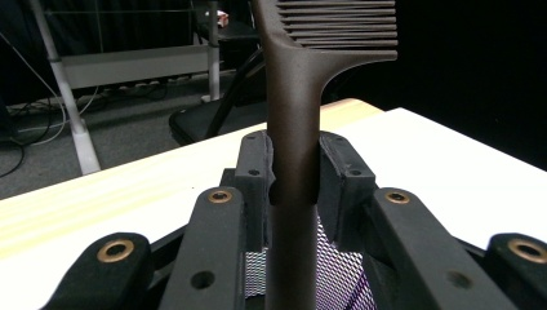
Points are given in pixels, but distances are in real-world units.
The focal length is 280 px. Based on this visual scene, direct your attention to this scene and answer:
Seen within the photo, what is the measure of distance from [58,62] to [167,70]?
0.479 meters

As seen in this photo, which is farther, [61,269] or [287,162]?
[61,269]

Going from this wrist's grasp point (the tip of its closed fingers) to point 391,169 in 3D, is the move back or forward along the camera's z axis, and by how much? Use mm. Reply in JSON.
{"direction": "forward", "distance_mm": 229}

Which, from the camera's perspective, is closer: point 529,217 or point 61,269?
point 61,269

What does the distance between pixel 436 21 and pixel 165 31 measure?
1.450m

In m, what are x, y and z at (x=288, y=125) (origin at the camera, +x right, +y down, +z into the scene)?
(0.005, -0.010, 0.097)

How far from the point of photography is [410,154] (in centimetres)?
37.3

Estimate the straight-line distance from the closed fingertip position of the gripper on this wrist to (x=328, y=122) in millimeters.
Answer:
364

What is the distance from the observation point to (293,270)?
0.102 m

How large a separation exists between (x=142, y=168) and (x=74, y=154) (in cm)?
125.4

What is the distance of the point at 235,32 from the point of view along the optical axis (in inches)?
71.02

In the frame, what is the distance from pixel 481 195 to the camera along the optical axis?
12.52 inches

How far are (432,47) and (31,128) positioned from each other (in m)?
1.858

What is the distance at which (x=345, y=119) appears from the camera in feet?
1.561

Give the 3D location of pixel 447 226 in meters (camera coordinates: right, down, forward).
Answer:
(0.170, 0.070, 0.273)

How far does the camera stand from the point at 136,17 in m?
1.543

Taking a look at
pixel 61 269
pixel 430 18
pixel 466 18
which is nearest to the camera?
pixel 61 269

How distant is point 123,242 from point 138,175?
0.282m

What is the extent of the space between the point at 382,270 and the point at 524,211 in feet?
1.122

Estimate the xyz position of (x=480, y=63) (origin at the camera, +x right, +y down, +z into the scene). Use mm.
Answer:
(613, -270, 823)

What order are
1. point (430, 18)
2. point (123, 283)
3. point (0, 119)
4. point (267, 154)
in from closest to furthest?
point (123, 283) < point (267, 154) < point (430, 18) < point (0, 119)

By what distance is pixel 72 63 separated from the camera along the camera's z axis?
1.238 m

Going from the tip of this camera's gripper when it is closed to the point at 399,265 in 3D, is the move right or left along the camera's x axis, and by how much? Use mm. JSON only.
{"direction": "right", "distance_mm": 17}

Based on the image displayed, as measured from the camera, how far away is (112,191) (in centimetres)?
29.3

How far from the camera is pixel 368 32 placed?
98mm

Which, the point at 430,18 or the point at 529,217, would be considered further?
the point at 430,18

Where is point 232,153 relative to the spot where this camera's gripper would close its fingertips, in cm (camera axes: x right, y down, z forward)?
(-6.3, -0.5, 25.7)
